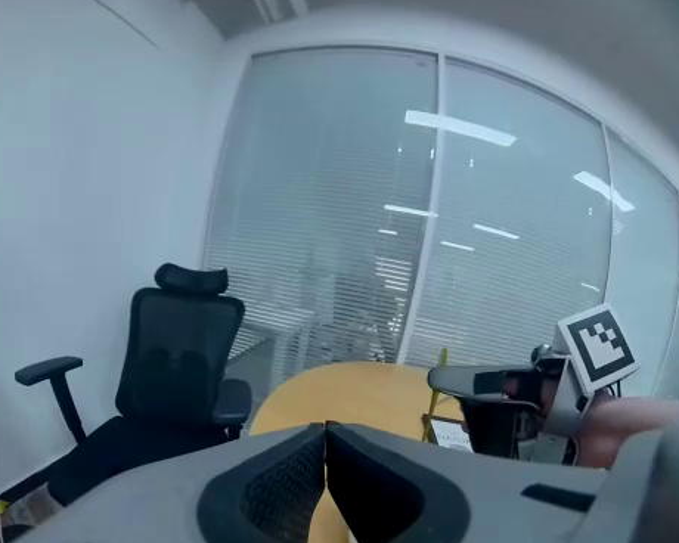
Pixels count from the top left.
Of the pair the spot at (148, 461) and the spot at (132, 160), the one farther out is the spot at (132, 160).
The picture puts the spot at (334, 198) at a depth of 38.7 in.
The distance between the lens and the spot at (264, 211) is 39.9 in.
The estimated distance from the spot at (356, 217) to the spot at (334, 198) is 5.1 in.
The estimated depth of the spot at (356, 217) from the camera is 38.2 in.
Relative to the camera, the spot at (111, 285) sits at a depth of 26.3 in.
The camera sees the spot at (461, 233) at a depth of 35.7 in.
